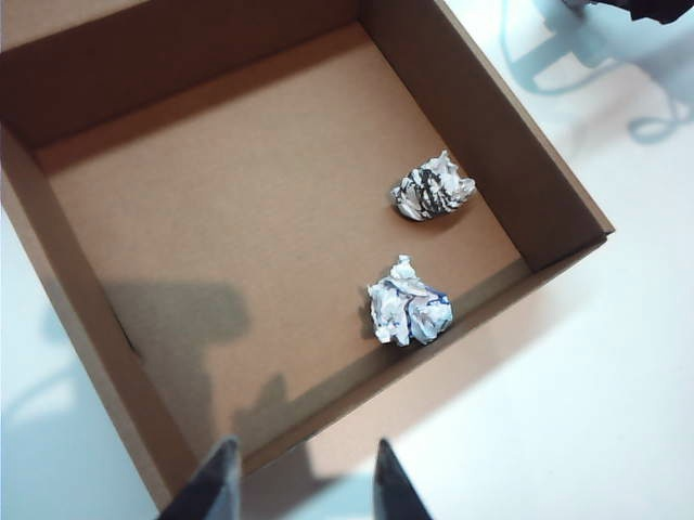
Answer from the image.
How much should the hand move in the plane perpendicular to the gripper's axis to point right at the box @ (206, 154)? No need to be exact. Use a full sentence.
For a straight-on approach to the box, shift the end effector 7 centimetres to the left and 0 centimetres up.
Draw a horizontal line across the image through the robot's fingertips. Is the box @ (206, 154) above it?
Yes.
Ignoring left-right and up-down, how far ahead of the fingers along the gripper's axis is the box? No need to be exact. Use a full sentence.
Moving straight along its axis, the tool tip reaches the level of the box after 19 centimetres.
